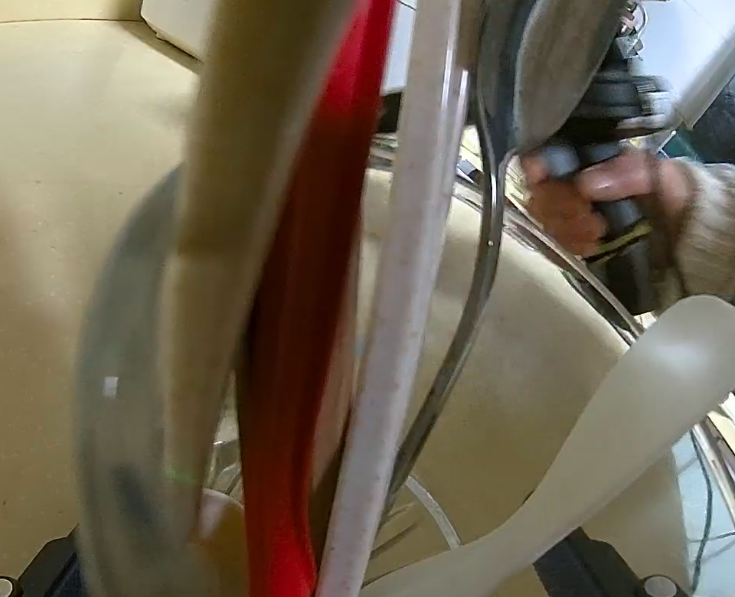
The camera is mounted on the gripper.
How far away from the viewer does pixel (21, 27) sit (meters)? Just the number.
0.274
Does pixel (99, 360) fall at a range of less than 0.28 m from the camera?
yes
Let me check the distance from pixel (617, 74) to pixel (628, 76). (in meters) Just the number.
0.008
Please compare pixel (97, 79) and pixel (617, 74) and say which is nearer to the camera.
pixel (617, 74)
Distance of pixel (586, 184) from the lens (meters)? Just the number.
0.200
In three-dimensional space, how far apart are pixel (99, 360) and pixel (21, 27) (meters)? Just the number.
0.362
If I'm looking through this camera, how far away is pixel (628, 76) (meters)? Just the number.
0.167
